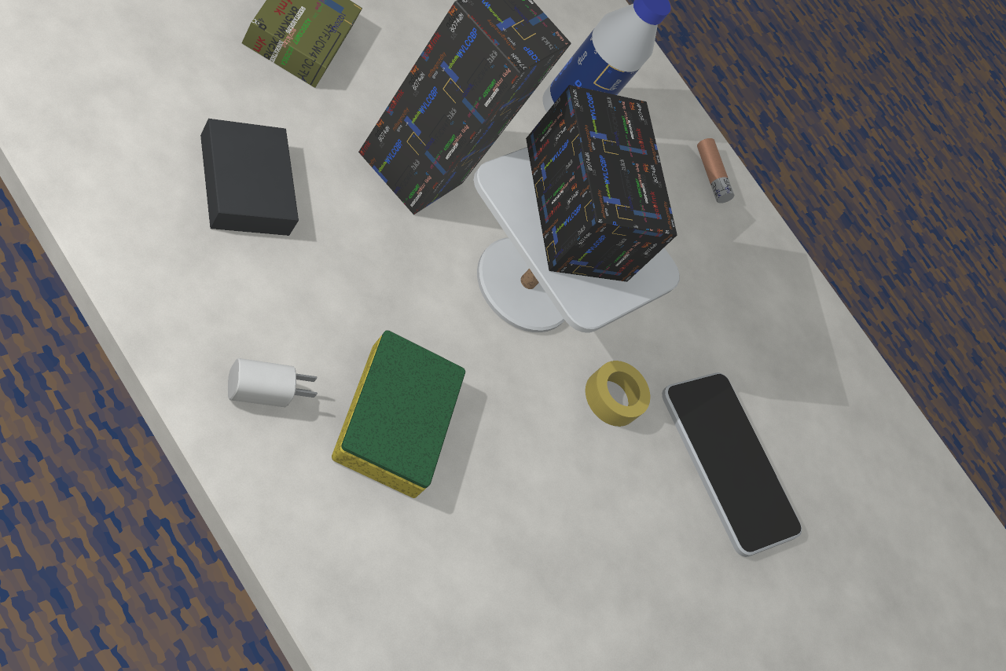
In this image, the depth of the box at (461, 96) is roughly 968 mm.
For the surface at (604, 273) versus the battery at (715, 170), closer to the camera is the surface at (604, 273).
The photo places the phone at (732, 463) at a depth of 1094 mm.
